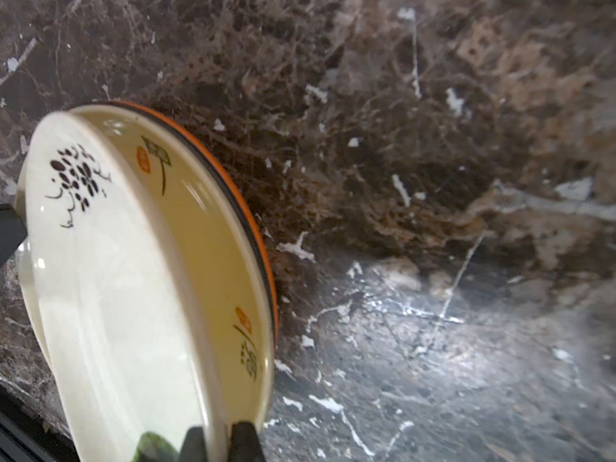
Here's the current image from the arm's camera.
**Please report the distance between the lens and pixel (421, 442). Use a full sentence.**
The distance from the camera to pixel (421, 442) comes out to 6.0 in.

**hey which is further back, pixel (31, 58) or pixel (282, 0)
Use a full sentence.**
In this photo, of pixel (31, 58) and pixel (282, 0), the more distant one is pixel (31, 58).

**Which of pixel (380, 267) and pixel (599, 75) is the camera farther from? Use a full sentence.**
Of the pair pixel (380, 267) and pixel (599, 75), the one farther out is pixel (380, 267).

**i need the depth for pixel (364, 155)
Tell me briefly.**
The camera depth at pixel (364, 155) is 5.2 in.

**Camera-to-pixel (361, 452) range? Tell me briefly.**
The image puts pixel (361, 452) at a depth of 6.4 in.

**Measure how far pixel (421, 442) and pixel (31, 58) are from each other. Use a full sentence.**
Pixel (31, 58) lies at a distance from pixel (421, 442) of about 9.3 in.

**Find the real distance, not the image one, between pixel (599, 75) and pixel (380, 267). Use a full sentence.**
The vector from pixel (599, 75) to pixel (380, 267) has a length of 2.8 in.

